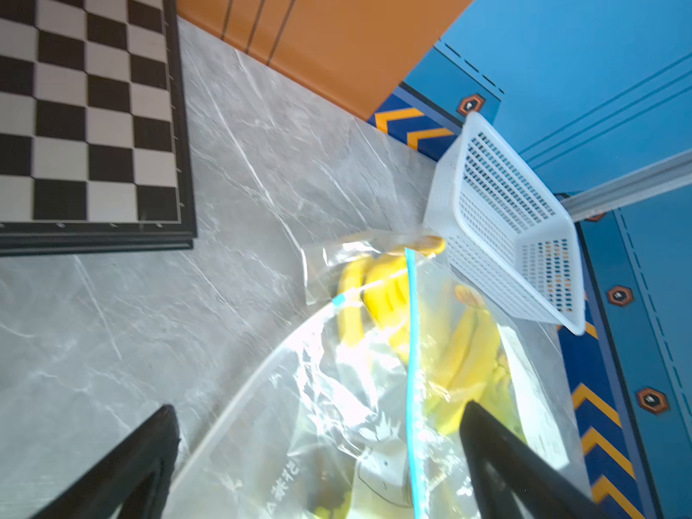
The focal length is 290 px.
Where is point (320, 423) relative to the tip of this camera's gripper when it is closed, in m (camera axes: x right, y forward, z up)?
(-0.023, 0.239, -0.127)

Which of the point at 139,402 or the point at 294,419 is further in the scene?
the point at 294,419

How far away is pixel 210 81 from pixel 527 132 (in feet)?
1.898

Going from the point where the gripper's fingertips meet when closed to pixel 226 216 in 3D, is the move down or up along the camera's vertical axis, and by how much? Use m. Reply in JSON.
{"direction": "up", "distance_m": 0.097}

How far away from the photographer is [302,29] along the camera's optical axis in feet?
1.367

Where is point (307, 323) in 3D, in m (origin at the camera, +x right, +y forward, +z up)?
(-0.044, 0.316, -0.065)

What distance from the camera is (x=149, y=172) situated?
0.267 meters

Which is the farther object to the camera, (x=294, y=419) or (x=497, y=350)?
(x=497, y=350)

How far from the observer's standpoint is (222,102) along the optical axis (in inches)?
14.76

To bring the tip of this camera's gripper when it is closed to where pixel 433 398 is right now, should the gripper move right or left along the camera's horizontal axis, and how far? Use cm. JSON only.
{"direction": "right", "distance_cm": 9.6}

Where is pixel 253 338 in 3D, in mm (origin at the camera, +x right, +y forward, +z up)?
(-106, 320, -82)

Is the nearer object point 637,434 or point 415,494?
point 415,494

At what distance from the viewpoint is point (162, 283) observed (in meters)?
0.281

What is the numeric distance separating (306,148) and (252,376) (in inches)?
12.15

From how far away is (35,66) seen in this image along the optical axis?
233 mm

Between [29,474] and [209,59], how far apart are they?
0.449 m

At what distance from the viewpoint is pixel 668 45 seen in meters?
0.451

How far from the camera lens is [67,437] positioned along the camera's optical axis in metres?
0.216

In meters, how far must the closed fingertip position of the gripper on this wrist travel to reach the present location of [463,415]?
0.048

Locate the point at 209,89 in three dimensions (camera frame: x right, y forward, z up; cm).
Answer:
(-18.2, 36.9, 21.2)

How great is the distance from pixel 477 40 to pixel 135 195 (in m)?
0.493

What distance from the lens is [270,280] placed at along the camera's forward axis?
13.73 inches

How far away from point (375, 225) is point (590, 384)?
63.7 centimetres

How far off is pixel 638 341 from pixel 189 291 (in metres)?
0.866

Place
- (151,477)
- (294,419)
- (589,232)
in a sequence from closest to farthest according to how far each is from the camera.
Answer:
(151,477)
(294,419)
(589,232)

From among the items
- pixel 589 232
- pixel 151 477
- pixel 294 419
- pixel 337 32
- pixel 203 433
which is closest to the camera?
pixel 151 477

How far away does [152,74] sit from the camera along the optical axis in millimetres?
292
